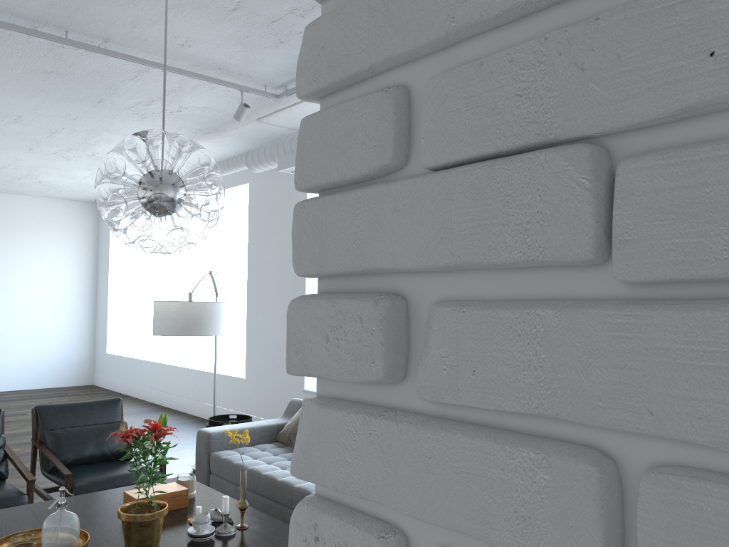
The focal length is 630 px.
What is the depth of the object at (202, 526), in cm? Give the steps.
Endpoints: (200, 512), (200, 542)
Actual size ≈ 13.3 cm
Size in the image = 542 − 512 = 30 px
Distance = focal length × actual size / size in the image = 630 × 13.3 / 30 = 279.3 cm
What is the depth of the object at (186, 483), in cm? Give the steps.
Endpoints: (189, 472), (189, 499)
Actual size ≈ 14.5 cm
Size in the image = 499 − 472 = 27 px
Distance = focal length × actual size / size in the image = 630 × 14.5 / 27 = 338.3 cm
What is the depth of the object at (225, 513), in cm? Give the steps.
Endpoints: (228, 495), (219, 536)
Actual size ≈ 19.3 cm
Size in the image = √((228 − 219)² + (536 − 495)²) = 42 px
Distance = focal length × actual size / size in the image = 630 × 19.3 / 42 = 289.5 cm
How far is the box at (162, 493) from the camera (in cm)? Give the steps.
Endpoints: (123, 503), (188, 492)
Actual size ≈ 33.6 cm
Size in the image = √((188 − 123)² + (503 − 492)²) = 66 px
Distance = focal length × actual size / size in the image = 630 × 33.6 / 66 = 320.7 cm
